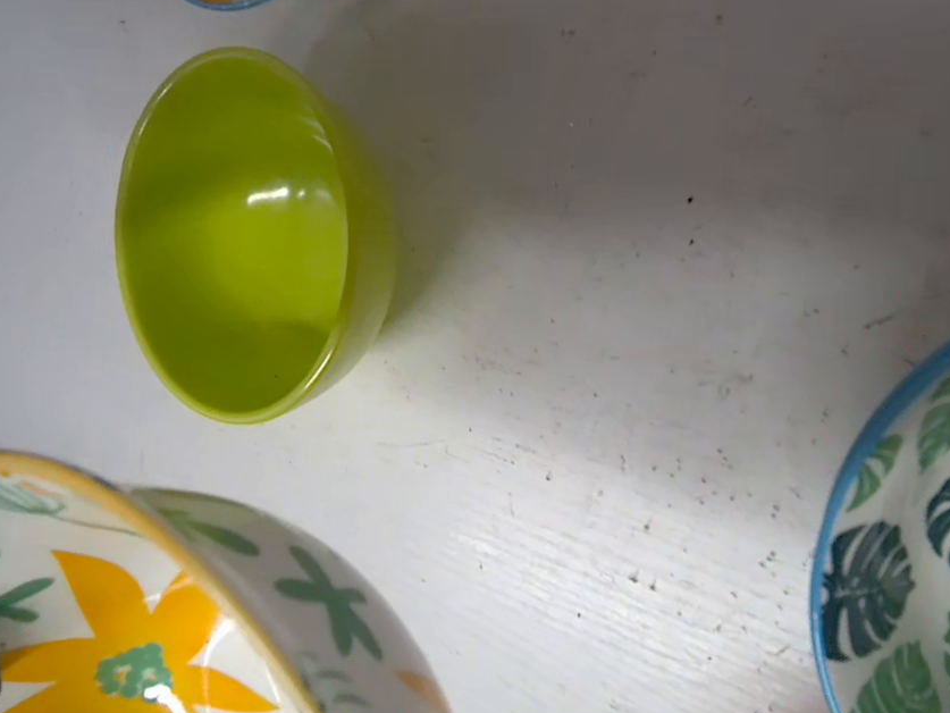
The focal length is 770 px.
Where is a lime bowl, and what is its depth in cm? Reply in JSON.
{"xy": [259, 248], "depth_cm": 29.3}
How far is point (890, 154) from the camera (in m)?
0.199
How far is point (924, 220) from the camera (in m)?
0.197
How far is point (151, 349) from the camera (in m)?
0.271
